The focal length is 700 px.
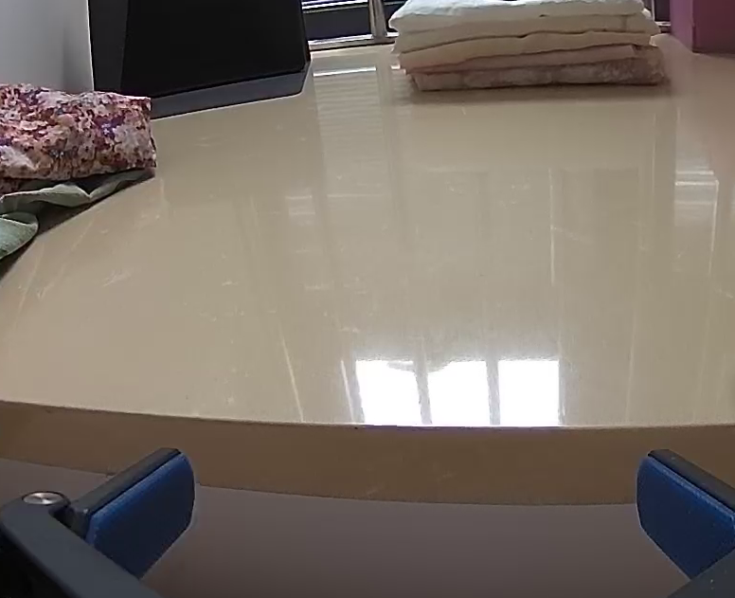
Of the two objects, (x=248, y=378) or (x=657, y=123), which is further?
(x=657, y=123)

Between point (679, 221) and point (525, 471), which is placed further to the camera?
point (679, 221)

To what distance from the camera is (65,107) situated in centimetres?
55.2

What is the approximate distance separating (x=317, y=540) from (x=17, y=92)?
1.642 feet

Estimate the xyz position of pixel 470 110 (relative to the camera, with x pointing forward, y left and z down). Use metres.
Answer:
(0.616, -0.091, -0.170)

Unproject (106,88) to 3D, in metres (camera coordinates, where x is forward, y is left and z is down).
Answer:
(0.869, 0.351, -0.277)

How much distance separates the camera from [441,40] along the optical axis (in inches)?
26.08

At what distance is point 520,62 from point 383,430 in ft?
1.642

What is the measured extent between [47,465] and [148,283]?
0.422ft

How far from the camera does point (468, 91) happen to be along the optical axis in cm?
67.8

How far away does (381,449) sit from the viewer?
0.895ft

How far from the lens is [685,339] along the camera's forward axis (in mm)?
285

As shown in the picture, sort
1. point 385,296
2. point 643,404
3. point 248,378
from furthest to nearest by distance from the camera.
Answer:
point 385,296, point 248,378, point 643,404

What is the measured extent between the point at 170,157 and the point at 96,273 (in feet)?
0.746

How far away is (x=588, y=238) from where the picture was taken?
0.378 metres

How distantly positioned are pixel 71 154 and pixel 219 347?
0.968 ft

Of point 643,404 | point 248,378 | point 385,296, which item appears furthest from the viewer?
point 385,296

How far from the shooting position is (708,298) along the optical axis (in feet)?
1.019

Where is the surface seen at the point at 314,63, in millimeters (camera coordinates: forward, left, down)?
(914, 73, -316)

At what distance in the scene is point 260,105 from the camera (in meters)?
0.740

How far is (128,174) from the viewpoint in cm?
57.0

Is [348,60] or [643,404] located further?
[348,60]

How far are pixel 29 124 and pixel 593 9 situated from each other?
0.526 m
